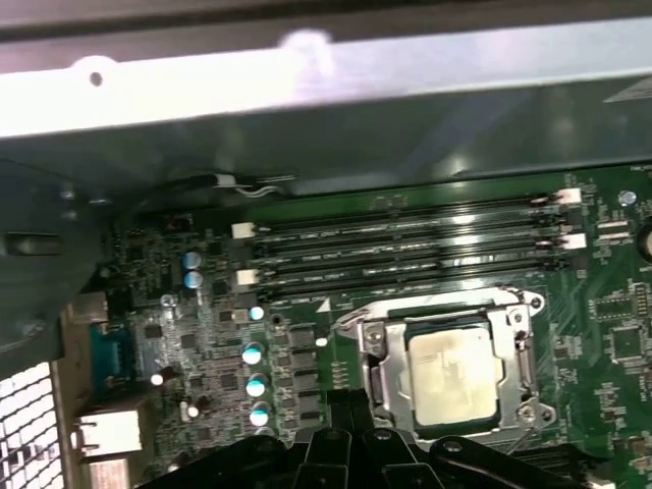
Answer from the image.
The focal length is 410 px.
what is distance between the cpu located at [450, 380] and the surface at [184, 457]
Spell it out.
One hundred thirty millimetres

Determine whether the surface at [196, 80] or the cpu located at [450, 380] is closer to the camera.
The surface at [196, 80]

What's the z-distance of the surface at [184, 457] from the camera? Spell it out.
One hundred eighty-nine millimetres

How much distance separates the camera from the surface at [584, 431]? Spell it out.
One hundred ninety-nine millimetres

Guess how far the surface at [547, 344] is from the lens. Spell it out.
One hundred ninety-eight millimetres

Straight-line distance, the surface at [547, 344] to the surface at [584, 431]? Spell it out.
Forty-seven millimetres

